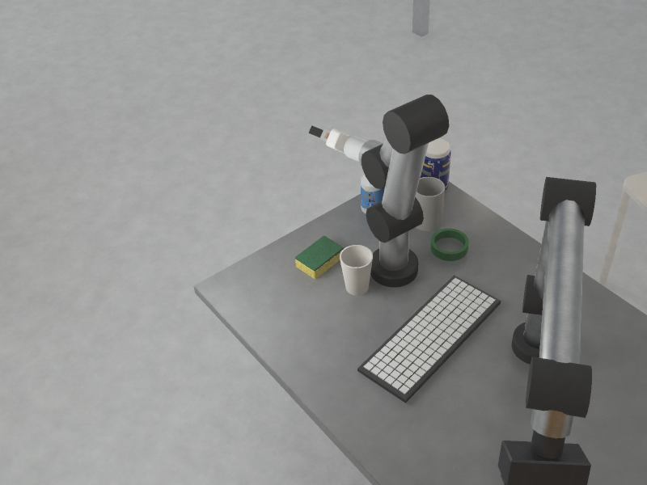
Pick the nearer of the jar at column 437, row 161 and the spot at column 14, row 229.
The jar at column 437, row 161
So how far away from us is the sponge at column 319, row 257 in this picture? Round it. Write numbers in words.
One hundred ninety-four centimetres
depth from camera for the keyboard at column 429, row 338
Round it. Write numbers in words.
One hundred seventy-seven centimetres
